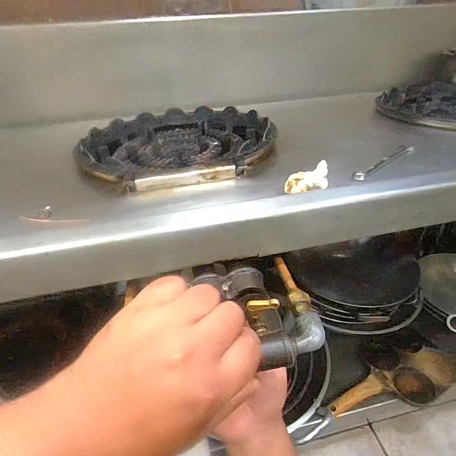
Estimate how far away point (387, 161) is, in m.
0.380
